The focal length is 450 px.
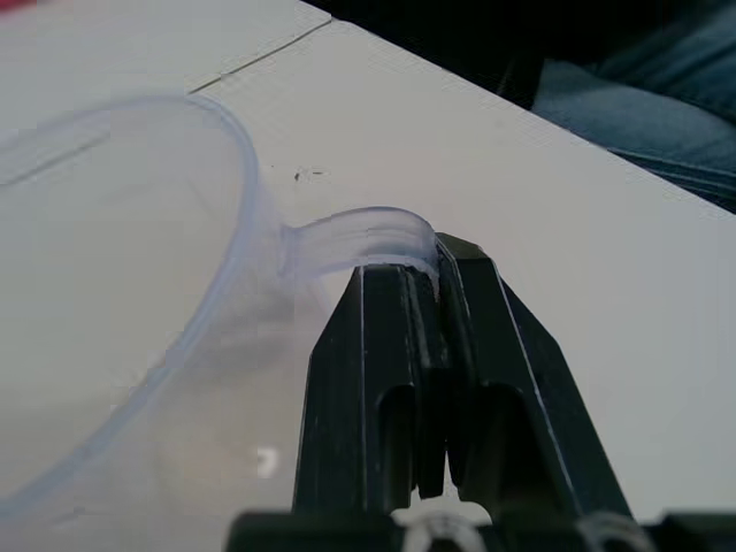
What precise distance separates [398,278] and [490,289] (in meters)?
0.014

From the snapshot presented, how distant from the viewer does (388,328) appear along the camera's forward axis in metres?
0.064

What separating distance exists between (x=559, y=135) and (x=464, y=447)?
0.250 m

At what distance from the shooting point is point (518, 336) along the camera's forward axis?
0.206 feet

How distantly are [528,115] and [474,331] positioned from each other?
25.5cm

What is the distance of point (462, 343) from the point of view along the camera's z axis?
0.062 metres

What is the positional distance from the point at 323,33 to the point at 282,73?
69mm

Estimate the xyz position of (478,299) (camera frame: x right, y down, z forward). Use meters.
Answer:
(0.016, 0.004, 0.066)

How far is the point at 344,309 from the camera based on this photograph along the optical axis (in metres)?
0.068

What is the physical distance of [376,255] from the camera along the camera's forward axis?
84 millimetres

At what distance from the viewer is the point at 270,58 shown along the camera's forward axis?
0.330 meters

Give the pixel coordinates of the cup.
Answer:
(128, 276)

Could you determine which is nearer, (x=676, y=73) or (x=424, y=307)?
(x=424, y=307)

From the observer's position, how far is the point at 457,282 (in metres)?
0.069

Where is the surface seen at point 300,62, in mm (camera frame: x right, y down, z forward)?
(-49, -151, 324)

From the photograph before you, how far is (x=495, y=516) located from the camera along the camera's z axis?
6.3 cm
